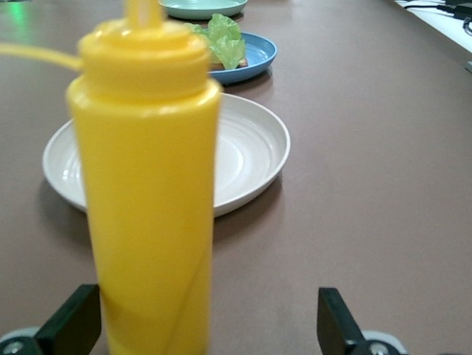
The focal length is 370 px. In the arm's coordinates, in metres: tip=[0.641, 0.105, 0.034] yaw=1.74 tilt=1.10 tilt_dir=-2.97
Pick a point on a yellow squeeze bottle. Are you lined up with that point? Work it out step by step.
Yellow squeeze bottle: at (145, 207)
Where the gripper would land if lowered straight down: (213, 295)
Offset right in the picture ~ -0.016 m
Offset up in the picture ~ -0.019 m, ignoring height (the point only appears above the landing spot because of the viewpoint)
Picture right, in the arm's axes = (cos(yaw), sin(yaw)) = (cos(1.74), sin(1.74)) = (-0.168, 0.986)
Picture up, in the arm's axes = (-sin(yaw), cos(yaw)) = (-0.986, -0.168)
Move = offset right * picture right + offset up * picture up = -0.016 * (-0.168, 0.986) + (-0.019) * (-0.986, -0.168) = (0.021, -0.013) m
New position = tip + move = (0.641, 0.105) + (0.021, -0.013) = (0.662, 0.092) m
Distance to move = sqrt(0.021**2 + (-0.013)**2) = 0.025 m
Lined up (within 0.02 m)? 0.025 >= 0.02, so no
